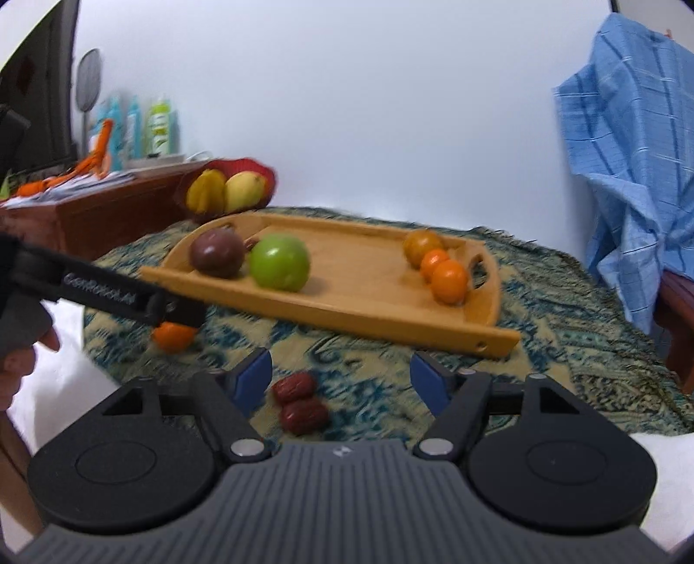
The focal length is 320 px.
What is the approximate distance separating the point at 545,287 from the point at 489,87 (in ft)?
1.666

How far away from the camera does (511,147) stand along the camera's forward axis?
640mm

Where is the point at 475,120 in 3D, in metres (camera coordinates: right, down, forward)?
(0.306, -0.361, 0.643)

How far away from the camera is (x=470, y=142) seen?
0.664 meters

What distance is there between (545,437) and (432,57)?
0.797m

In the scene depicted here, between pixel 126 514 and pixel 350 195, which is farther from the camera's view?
pixel 350 195

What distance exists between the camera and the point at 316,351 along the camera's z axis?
253 millimetres

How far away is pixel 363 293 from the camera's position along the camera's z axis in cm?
32.7

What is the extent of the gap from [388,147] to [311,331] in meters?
0.587

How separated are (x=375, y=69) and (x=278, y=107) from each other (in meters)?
0.269

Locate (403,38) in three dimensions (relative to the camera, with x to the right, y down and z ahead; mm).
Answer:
(143, -566, 609)

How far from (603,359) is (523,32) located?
2.422 ft

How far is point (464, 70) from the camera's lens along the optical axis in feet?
1.976

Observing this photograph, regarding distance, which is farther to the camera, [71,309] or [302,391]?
[71,309]

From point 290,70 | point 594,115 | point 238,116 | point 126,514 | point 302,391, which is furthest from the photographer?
point 238,116

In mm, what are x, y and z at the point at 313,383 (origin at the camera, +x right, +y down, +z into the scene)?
(-19, 70, 206)

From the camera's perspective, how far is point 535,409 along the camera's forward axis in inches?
2.58

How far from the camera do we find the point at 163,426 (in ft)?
0.190

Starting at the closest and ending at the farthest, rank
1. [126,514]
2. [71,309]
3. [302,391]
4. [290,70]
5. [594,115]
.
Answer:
[126,514], [302,391], [71,309], [594,115], [290,70]

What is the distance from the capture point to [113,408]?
0.065m

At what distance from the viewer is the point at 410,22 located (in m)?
0.587

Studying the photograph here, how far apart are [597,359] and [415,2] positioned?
813 millimetres

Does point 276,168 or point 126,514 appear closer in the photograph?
point 126,514
